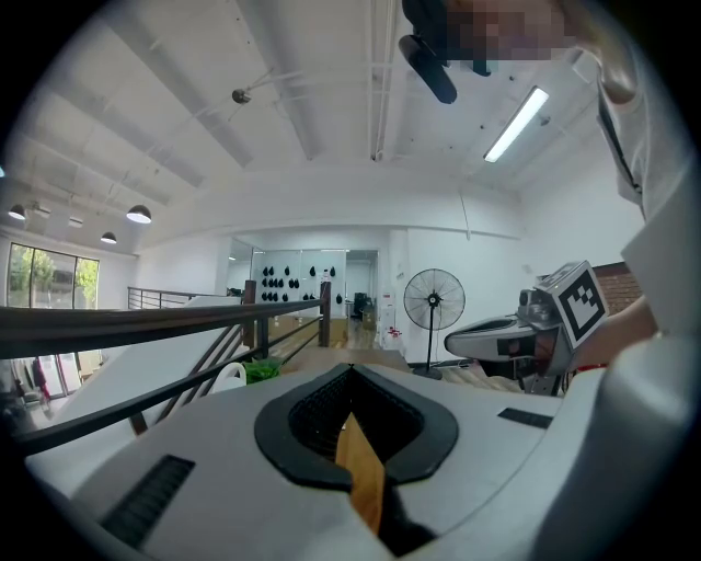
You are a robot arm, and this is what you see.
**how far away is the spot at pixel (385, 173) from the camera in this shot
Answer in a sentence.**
The camera is separated from the spot at pixel (385, 173) by 2536 mm.

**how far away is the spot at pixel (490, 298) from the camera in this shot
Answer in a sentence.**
The camera is separated from the spot at pixel (490, 298) by 2252 mm.

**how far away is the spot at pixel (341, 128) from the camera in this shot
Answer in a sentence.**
The camera is separated from the spot at pixel (341, 128) by 2078 mm.

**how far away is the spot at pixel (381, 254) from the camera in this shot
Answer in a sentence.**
The camera is separated from the spot at pixel (381, 254) by 4206 mm.

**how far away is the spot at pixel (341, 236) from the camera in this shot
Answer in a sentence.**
The camera is separated from the spot at pixel (341, 236) by 4265 mm.

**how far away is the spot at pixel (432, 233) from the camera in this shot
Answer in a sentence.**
The camera is separated from the spot at pixel (432, 233) by 2407 mm.

